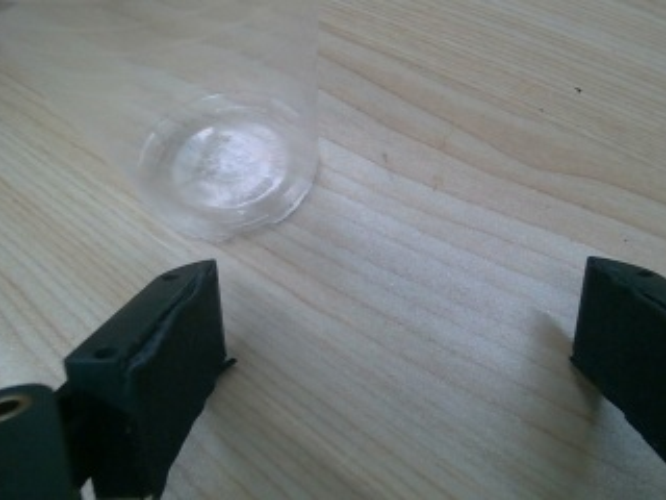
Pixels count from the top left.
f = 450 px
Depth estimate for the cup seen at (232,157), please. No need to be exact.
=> Roughly 125 mm.
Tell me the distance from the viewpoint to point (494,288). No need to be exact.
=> I'd estimate 106 mm.
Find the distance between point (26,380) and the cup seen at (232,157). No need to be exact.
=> Looks like 71 mm.
